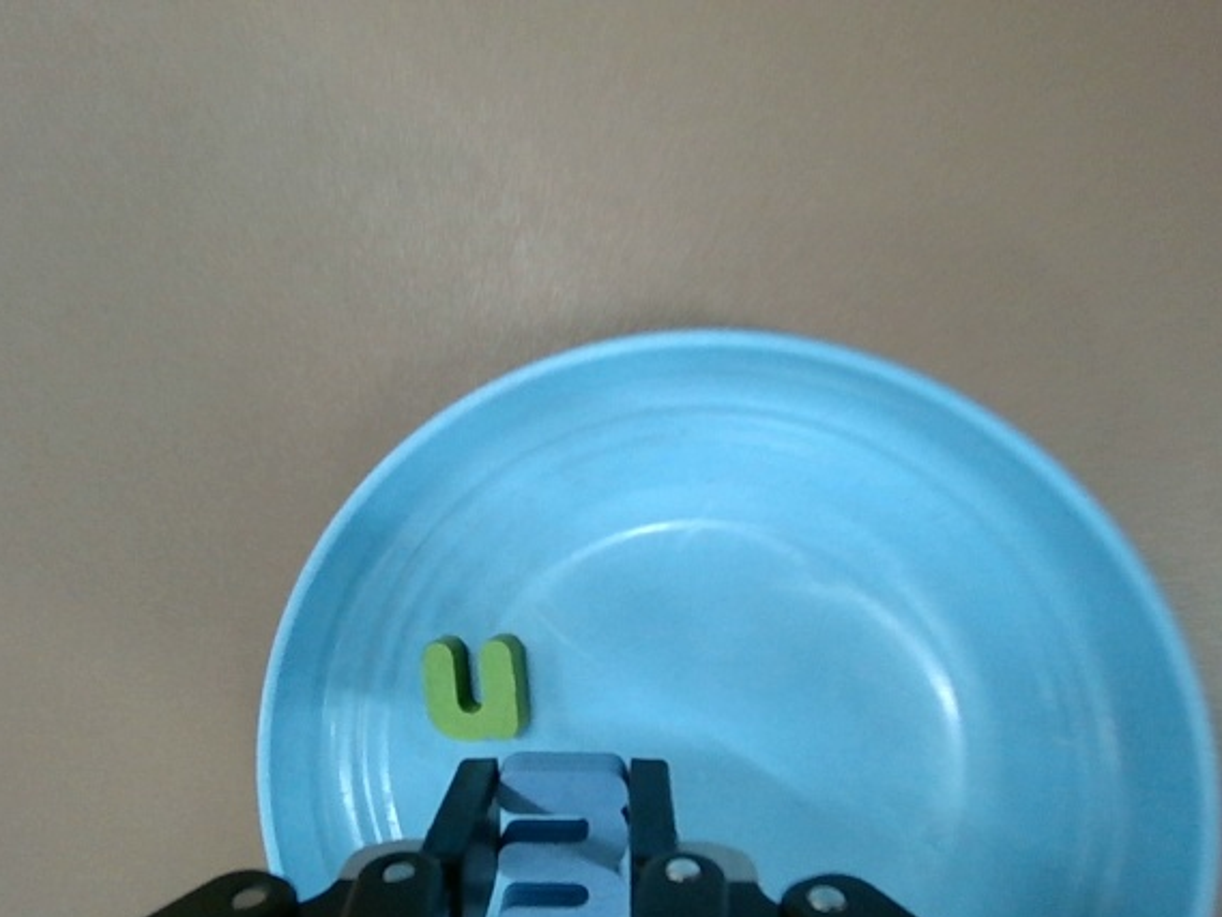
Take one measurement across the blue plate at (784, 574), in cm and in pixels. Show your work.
True span ≈ 18.7 cm
Opposite edges: (302, 572), (1208, 729)
Apparent span = √((1208 - 302)² + (729 - 572)²) = 920 px
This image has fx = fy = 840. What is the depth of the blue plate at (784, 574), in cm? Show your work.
Distance = focal length × true span / apparent span = 840 × 18.7 / 920 = 17.1 cm
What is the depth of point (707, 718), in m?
0.194
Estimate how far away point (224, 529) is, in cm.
21.6
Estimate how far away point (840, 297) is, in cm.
18.8
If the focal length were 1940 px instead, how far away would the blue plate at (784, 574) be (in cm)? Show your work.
Distance = focal length × true span / apparent span = 1940 × 18.7 / 920 = 39.4 cm
